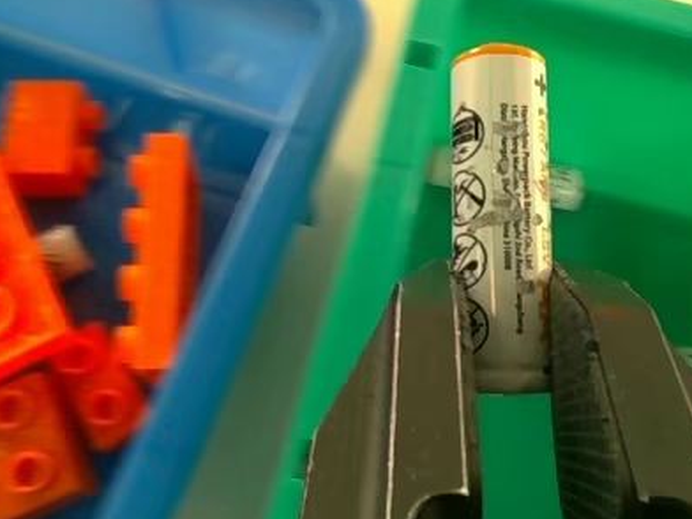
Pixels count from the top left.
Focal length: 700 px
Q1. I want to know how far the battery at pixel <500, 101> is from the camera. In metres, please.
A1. Around 0.10 metres.

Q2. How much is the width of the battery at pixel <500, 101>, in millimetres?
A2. Around 13 millimetres.

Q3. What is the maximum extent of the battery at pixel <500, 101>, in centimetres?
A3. Around 5 centimetres.

